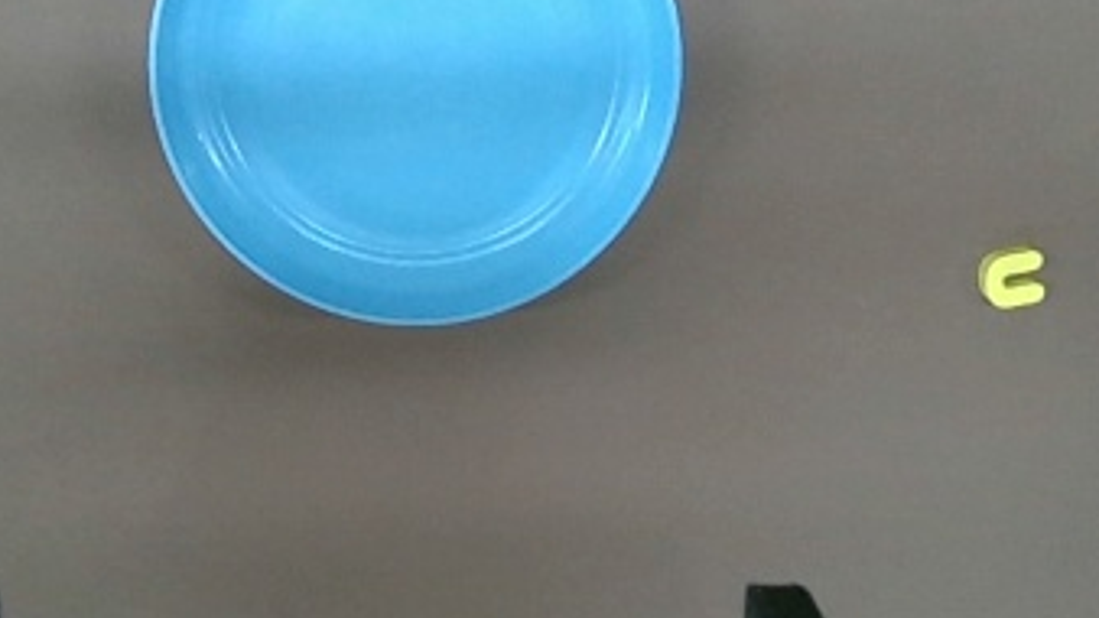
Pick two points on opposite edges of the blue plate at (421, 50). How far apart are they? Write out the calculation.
Physical size ≈ 19.5 cm
Edges: (151, 63), (677, 63)
Size in the image = 677 - 151 = 526 px
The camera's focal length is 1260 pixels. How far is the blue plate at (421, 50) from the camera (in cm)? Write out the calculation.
Depth = focal length · physical size / size in the image = 1260 · 19.5 / 526 = 46.7 cm
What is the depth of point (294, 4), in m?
0.473
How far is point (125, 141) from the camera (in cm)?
48.9
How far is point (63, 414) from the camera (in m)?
0.512
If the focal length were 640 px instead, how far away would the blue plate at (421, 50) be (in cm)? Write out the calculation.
Depth = focal length · physical size / size in the image = 640 · 19.5 / 526 = 23.7 cm
